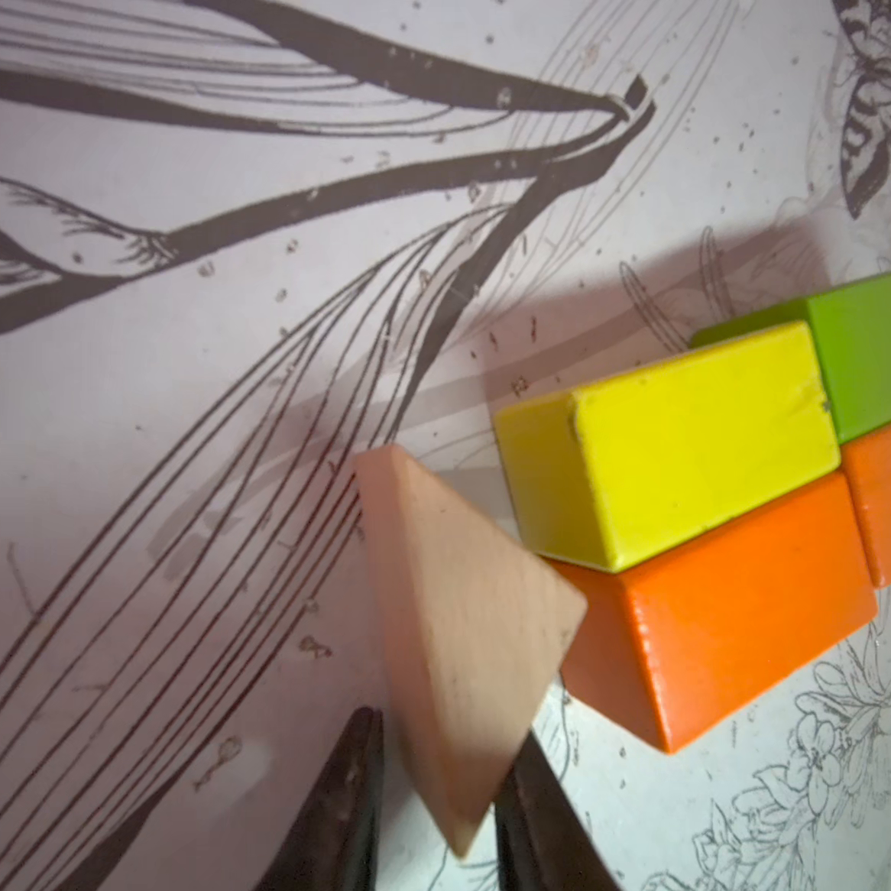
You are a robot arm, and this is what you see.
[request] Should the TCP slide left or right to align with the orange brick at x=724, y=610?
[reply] right
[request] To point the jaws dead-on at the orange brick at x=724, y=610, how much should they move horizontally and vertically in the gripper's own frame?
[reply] 5.0 centimeters to the right, then 2.3 centimeters up
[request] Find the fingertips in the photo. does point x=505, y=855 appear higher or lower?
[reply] lower
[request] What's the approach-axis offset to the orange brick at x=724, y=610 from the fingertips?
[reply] 0.7 centimeters
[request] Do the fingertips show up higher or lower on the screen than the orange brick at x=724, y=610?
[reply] lower
